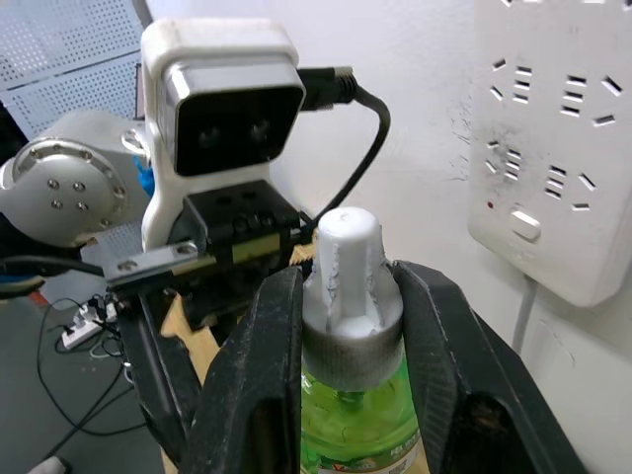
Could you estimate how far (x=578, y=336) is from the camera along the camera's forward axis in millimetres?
266

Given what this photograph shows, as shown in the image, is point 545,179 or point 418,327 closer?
point 418,327

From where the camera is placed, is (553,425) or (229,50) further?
(229,50)

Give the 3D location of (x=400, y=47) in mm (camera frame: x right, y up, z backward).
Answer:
(70, 155, -317)

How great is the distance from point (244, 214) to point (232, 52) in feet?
0.179

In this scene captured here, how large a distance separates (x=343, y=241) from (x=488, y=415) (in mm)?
40

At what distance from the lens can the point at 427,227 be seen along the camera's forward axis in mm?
381

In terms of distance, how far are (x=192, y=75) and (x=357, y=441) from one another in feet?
0.365

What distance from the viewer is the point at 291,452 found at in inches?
2.51

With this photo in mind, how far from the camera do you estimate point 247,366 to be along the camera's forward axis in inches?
2.50

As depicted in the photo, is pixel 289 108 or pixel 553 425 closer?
pixel 553 425

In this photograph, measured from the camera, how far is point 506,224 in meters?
0.247

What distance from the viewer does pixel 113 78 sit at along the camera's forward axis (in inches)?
39.20

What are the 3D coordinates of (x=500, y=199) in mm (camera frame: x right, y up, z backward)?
(116, 22, -242)

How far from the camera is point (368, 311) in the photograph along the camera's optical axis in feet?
0.278

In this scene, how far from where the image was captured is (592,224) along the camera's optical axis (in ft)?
0.623

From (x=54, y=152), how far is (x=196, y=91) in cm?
12.0

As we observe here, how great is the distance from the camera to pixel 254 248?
0.145 meters

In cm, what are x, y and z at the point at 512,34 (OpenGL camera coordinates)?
(9.5, 9.8, -18.6)

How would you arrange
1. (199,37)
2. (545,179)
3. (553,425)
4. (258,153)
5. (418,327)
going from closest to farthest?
(553,425), (418,327), (199,37), (258,153), (545,179)

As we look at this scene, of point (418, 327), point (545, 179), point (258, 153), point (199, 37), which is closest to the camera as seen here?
point (418, 327)

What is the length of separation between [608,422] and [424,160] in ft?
0.792

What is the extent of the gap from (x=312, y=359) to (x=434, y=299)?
1.31 inches
